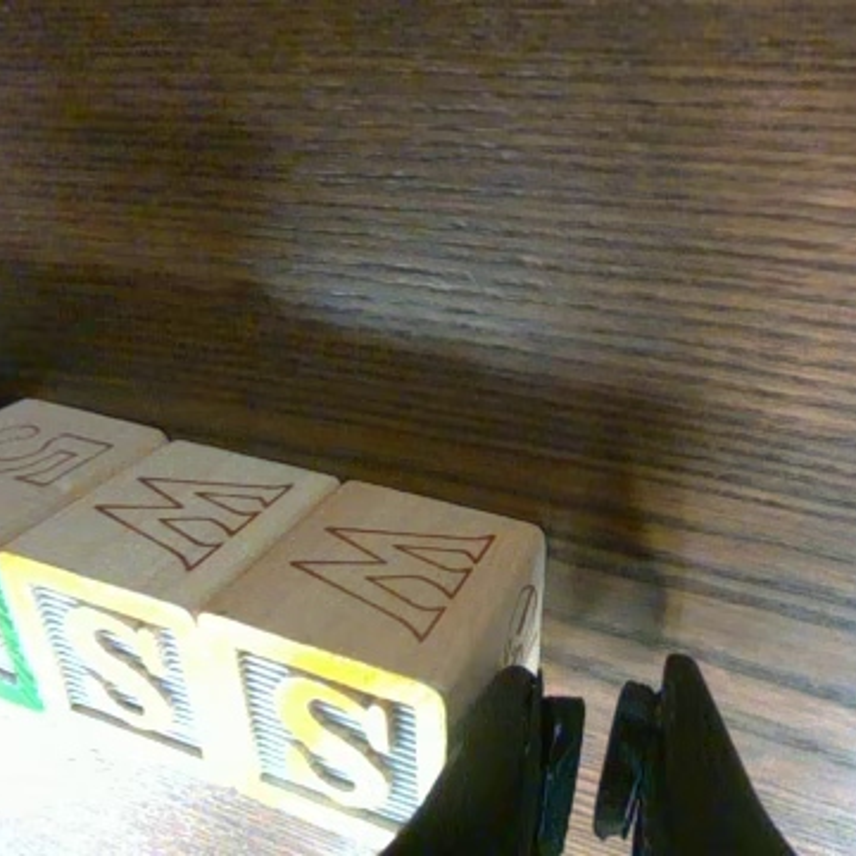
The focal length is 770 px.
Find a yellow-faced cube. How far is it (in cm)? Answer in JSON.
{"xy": [131, 557], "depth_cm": 9.2}
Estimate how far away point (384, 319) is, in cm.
9.7
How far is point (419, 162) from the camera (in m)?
0.086
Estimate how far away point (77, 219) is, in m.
0.106
